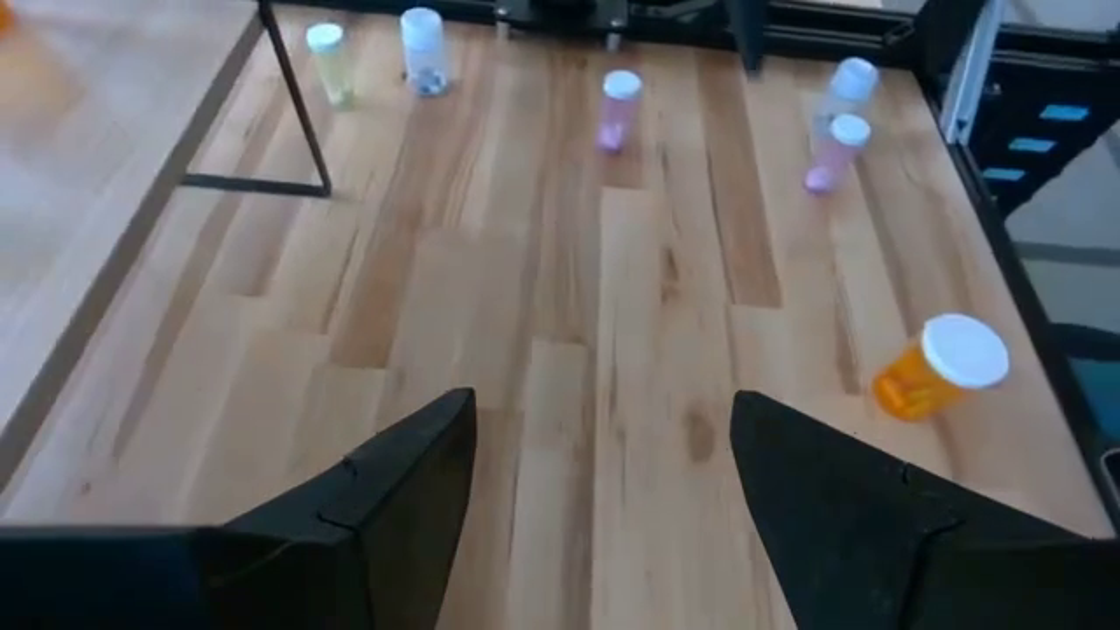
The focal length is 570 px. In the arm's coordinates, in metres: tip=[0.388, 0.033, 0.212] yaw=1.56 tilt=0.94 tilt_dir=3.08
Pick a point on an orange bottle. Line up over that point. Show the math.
Orange bottle: at (954, 361)
Spot straight below the gripper: (554, 593)
Offset right in the image ~ 0.220 m
Offset up in the image ~ 0.110 m
Image right, in the arm's axes = (cos(yaw), sin(yaw)) = (cos(1.56), sin(1.56)) = (0.011, 1.000)
Image up, in the arm's axes = (-sin(yaw), cos(yaw)) = (-1.000, 0.011)
Move = offset right * image right + offset up * image up = 0.220 * (0.011, 1.000) + 0.110 * (-1.000, 0.011) = (-0.108, 0.221) m
New position = tip + move = (0.388, 0.033) + (-0.108, 0.221) = (0.280, 0.254) m
Distance to move = sqrt((-0.108)**2 + 0.221**2) = 0.246 m
Lined up before the move (within 0.02 m)? 0.246 >= 0.02, so no
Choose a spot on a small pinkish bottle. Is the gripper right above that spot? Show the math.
Small pinkish bottle: at (623, 81)
Spot straight below the gripper: (554, 593)
Offset right in the image ~ 0.043 m
Offset up in the image ~ 0.339 m
Image right, in the arm's axes = (cos(yaw), sin(yaw)) = (cos(1.56), sin(1.56)) = (0.011, 1.000)
Image up, in the arm's axes = (-sin(yaw), cos(yaw)) = (-1.000, 0.011)
Move = offset right * image right + offset up * image up = 0.043 * (0.011, 1.000) + 0.339 * (-1.000, 0.011) = (-0.339, 0.047) m
New position = tip + move = (0.388, 0.033) + (-0.339, 0.047) = (0.049, 0.080) m
Distance to move = sqrt((-0.339)**2 + 0.047**2) = 0.342 m
Lined up (within 0.02 m)? 0.342 >= 0.02, so no
